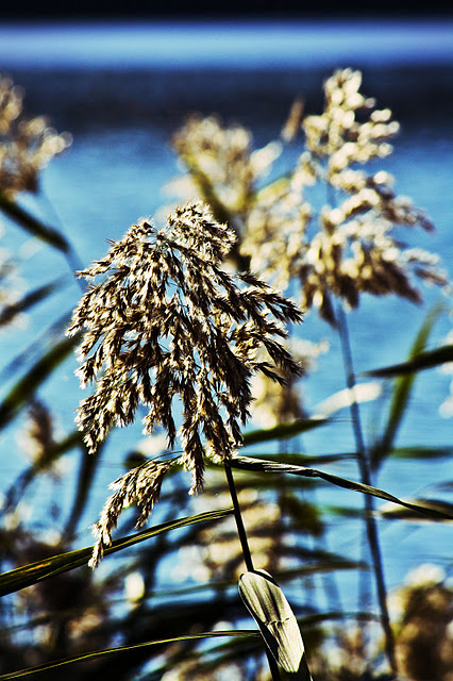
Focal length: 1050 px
How far away does the curved grass blade at column 402, row 394 sit from the point where this was shot?
Answer:
About 104.2 cm
Please estimate how far the thin stalk at column 368, row 481 lies from the curved grass blade at column 402, row 394.
Answer:
About 15.0 cm
What's the z-distance of the point at column 269, row 254 from the camera?
Answer:
About 102.5 cm
From the camera's point of view, how much farther is the thin stalk at column 368, row 481 than the point at column 195, row 247?
Answer:
About 27.1 cm
Work out how far the point at column 196, row 414 is from the camera's viewpoint.
Answer:
About 64.2 cm
